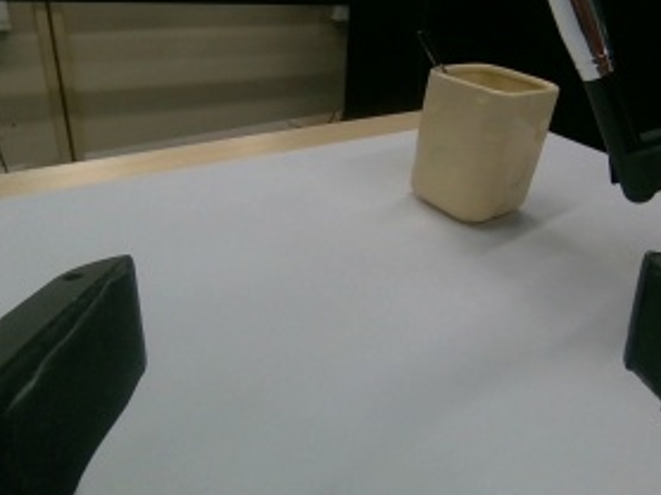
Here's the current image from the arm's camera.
What's the cup's width (inches)? about 3.9 inches
Quick one: the cup or the brush handle, which is farther out from the camera? the cup
Measure the straight-line distance from the brush handle near column 595, row 63 to the cup near column 483, row 139. (Unit: inches) about 4.9 inches
